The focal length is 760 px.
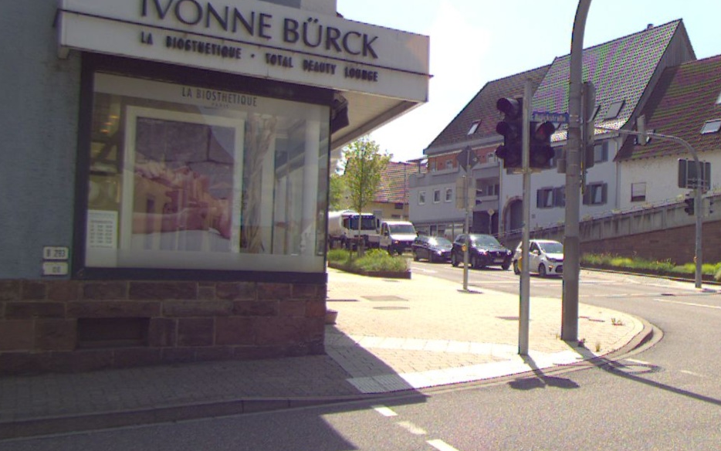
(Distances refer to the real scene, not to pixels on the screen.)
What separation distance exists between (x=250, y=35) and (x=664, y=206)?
35726 millimetres

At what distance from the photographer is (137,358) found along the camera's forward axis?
28.2ft

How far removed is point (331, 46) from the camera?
9.02 m

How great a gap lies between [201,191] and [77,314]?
6.29ft

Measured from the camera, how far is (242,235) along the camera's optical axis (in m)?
9.91

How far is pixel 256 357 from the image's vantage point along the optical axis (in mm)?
8886

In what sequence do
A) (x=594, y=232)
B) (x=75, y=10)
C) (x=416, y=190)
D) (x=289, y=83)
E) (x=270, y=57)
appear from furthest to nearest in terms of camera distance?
(x=416, y=190), (x=594, y=232), (x=289, y=83), (x=270, y=57), (x=75, y=10)

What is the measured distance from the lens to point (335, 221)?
6346 centimetres

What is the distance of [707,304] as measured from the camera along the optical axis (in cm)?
1696

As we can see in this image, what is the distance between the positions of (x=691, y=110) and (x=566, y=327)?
39.0 m

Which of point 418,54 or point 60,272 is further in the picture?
point 418,54

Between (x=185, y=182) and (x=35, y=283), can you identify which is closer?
(x=35, y=283)

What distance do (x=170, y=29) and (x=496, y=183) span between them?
2121 inches

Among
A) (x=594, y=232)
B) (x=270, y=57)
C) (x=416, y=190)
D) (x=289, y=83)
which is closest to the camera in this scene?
(x=270, y=57)

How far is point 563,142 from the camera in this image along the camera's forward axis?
36.9 ft

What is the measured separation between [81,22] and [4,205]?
190 cm

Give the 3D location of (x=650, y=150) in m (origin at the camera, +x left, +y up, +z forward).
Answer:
(-18.45, 4.63, 46.23)

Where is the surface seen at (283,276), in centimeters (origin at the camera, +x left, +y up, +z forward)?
(88, -58, 935)

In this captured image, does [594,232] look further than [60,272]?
Yes

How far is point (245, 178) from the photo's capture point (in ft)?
32.2

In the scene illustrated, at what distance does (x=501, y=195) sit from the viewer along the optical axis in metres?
60.4

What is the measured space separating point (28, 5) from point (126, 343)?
136 inches

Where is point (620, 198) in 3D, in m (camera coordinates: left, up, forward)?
(-17.29, 1.71, 48.76)
